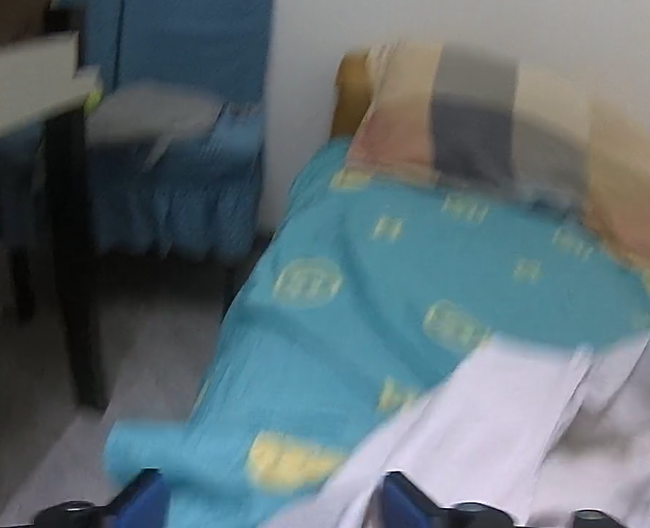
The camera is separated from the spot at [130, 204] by 102.0 cm.
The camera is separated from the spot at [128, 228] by 104.8 cm.
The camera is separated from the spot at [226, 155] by 99.6 cm.
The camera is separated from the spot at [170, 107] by 113.6 cm.
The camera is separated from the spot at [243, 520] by 32.4 cm.
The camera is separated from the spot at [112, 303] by 125.8 cm.
